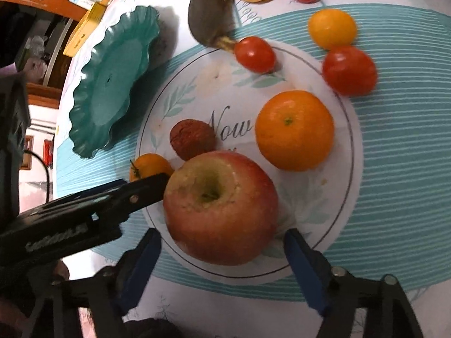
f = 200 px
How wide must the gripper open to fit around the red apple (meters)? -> 0.060
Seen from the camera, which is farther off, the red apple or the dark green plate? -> dark green plate
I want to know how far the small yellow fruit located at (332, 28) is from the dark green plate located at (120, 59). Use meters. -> 0.276
